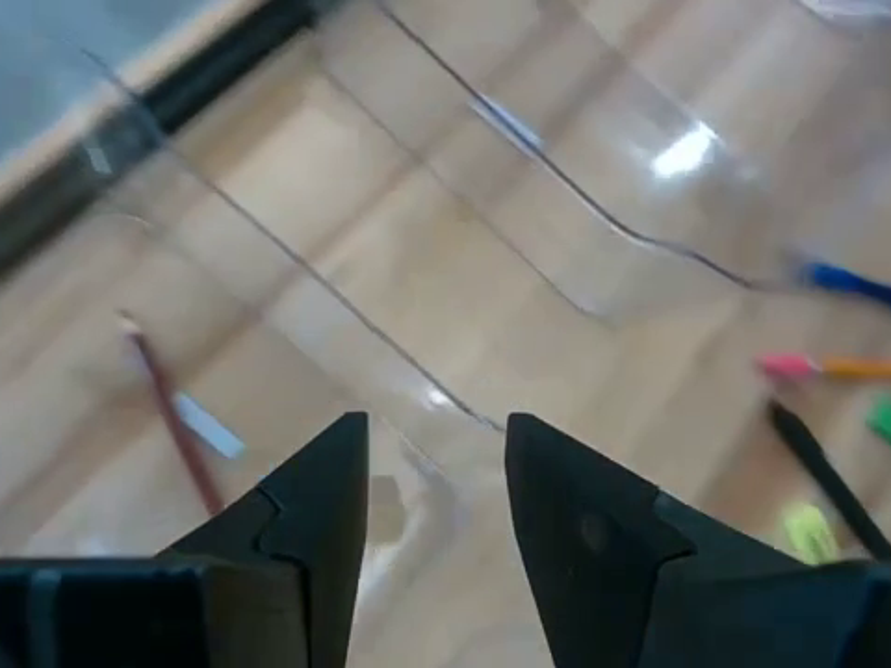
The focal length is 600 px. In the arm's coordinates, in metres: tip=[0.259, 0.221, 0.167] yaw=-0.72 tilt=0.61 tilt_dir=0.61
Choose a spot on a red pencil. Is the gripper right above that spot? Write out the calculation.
Red pencil: pixel (188, 442)
Spot straight below the gripper: (353, 471)
Offset right in the image ~ -0.076 m
Offset up in the image ~ 0.013 m
Image right, in the arm's axes = (cos(yaw), sin(yaw)) = (cos(-0.72), sin(-0.72)) = (0.752, -0.659)
Image up, in the arm's axes = (-sin(yaw), cos(yaw)) = (0.659, 0.752)
Move = offset right * image right + offset up * image up = -0.076 * (0.752, -0.659) + 0.013 * (0.659, 0.752) = (-0.049, 0.060) m
Goal = tip + move = (0.259, 0.221) + (-0.049, 0.060) = (0.210, 0.281) m
Length of the move = sqrt((-0.049)**2 + 0.060**2) = 0.077 m
Lined up (within 0.02 m)? 0.077 >= 0.02, so no
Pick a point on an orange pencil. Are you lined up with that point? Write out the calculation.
Orange pencil: pixel (789, 368)
Spot straight below the gripper: (353, 471)
Offset right in the image ~ 0.247 m
Offset up in the image ~ 0.056 m
Image right, in the arm's axes = (cos(yaw), sin(yaw)) = (cos(-0.72), sin(-0.72)) = (0.752, -0.659)
Image up, in the arm's axes = (-sin(yaw), cos(yaw)) = (0.659, 0.752)
Move = offset right * image right + offset up * image up = 0.247 * (0.752, -0.659) + 0.056 * (0.659, 0.752) = (0.223, -0.121) m
Goal = tip + move = (0.259, 0.221) + (0.223, -0.121) = (0.482, 0.100) m
Length of the move = sqrt(0.223**2 + (-0.121)**2) = 0.254 m
Lined up (within 0.02 m)? 0.254 >= 0.02, so no
